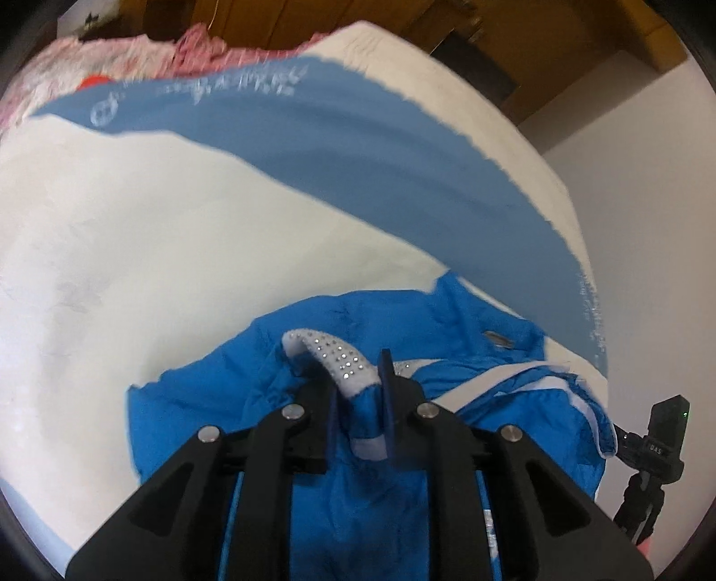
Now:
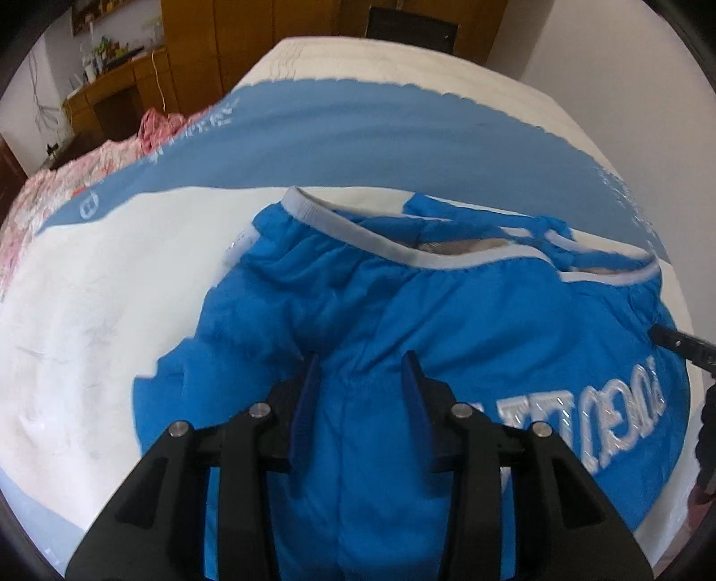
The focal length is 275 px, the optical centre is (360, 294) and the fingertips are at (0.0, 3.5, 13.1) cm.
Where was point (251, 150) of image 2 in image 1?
[307, 143]
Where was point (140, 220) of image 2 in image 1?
[160, 166]
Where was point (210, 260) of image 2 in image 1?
[230, 269]
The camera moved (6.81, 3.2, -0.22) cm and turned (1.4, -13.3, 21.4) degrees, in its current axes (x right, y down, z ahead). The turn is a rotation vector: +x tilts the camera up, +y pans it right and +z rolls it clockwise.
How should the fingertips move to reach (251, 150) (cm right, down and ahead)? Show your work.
In image 1: (307, 143)
Lens distortion: too large to triangulate
Depth by eye ≈ 23.7 cm
Right of the camera ≈ -11.2 cm
Down from the camera ≈ -14.8 cm
Offset = (right, down, depth) - fingertips = (-11.2, -14.8, 23.7) - (0.0, 3.5, 13.1) = (-11.2, -18.3, 10.6) cm
Between the fingers? no
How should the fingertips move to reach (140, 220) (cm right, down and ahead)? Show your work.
In image 1: (160, 166)
Lens distortion: too large to triangulate
Depth by eye ≈ 18.8 cm
Right of the camera ≈ -20.6 cm
Down from the camera ≈ -7.0 cm
Offset = (right, down, depth) - fingertips = (-20.6, -7.0, 18.8) - (0.0, 3.5, 13.1) = (-20.6, -10.5, 5.7) cm
Between the fingers? no
